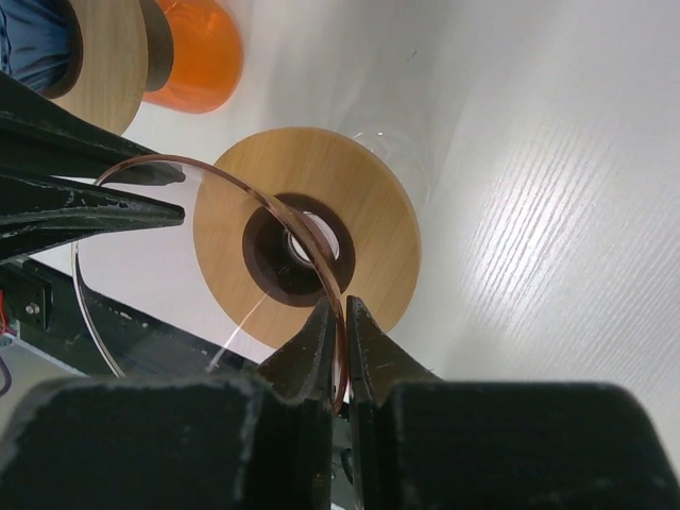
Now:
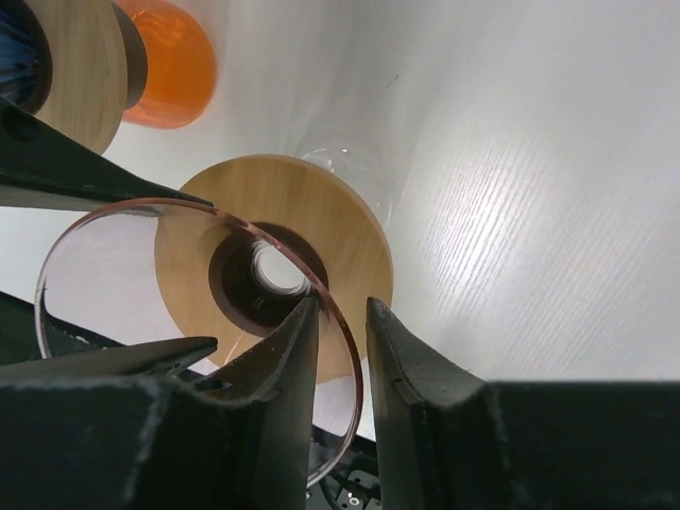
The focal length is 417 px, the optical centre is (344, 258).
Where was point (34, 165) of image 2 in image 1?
moved
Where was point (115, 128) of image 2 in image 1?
[138, 100]
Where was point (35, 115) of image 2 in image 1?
[69, 90]
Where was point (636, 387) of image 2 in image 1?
on the gripper
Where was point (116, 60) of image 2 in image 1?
[136, 35]
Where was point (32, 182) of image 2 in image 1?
moved
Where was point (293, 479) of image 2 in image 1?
on the gripper
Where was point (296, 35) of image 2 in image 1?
[317, 18]
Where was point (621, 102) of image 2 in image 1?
[655, 66]
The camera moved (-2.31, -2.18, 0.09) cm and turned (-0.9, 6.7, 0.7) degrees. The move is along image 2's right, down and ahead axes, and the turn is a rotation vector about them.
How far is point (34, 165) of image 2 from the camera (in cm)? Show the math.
Same point in image 1: it moved, so can't triangulate
Depth by eye ≈ 10.1 cm
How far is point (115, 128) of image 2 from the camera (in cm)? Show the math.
Same point in image 1: (138, 100)
Lens distortion: small
Corrected for the turn = (138, 100) rotated by (0.9, -6.7, -0.7) degrees = (70, 84)
Shift in x = 70 - 115 = -45 px
Pixels from centre = 70 - 344 = -274 px
Depth = (focal length · move right - pixels from centre · move ahead) / shift = (417 · (-2.31) - (-274) · 0.09) / (-45) = (-963.27 - (-24.66)) / (-45) = -938.61 / (-45) = 20.9 cm
